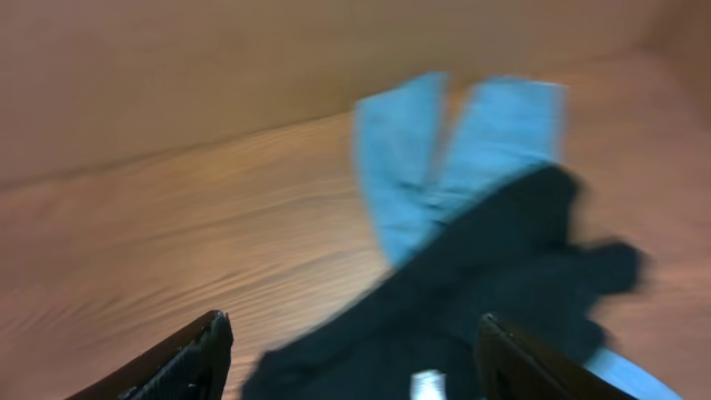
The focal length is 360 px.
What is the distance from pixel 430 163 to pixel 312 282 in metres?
0.259

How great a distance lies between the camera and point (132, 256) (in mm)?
579

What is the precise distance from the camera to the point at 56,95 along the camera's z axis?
51.3 centimetres

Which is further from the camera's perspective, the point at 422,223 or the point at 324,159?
the point at 324,159

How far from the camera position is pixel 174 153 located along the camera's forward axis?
0.662 meters

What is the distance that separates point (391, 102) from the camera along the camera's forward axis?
594 millimetres

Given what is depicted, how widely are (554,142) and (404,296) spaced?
1.147 ft

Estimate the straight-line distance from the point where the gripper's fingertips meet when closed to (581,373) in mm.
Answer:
52

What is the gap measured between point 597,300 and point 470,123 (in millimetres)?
314

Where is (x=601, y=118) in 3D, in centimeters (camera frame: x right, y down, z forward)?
(40.6, -13.0, 58.2)

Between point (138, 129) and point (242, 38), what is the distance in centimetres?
26.2

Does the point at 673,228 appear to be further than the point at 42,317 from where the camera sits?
No

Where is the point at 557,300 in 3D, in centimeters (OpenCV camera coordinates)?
(25.3, 12.6, 44.2)

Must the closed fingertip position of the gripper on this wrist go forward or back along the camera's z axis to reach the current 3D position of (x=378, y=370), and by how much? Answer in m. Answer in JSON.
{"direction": "forward", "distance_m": 0.333}

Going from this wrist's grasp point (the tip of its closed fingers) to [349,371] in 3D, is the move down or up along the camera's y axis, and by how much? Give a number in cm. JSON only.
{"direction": "down", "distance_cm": 17.6}

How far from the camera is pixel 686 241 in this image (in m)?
0.483

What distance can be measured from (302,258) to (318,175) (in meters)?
0.144

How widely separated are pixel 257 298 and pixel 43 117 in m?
0.428

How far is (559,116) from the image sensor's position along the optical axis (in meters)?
0.594

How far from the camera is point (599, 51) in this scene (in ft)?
2.041

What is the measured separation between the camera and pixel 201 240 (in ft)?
1.892

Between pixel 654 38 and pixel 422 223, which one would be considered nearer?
pixel 422 223

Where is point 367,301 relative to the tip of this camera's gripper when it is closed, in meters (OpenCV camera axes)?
(0.020, 0.104, 0.391)

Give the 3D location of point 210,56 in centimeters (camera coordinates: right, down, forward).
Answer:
(-19.8, -19.8, 50.0)

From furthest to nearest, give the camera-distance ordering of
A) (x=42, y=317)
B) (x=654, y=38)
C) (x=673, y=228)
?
(x=654, y=38)
(x=42, y=317)
(x=673, y=228)

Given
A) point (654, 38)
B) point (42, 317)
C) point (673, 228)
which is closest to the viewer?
point (673, 228)

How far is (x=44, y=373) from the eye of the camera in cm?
51.3
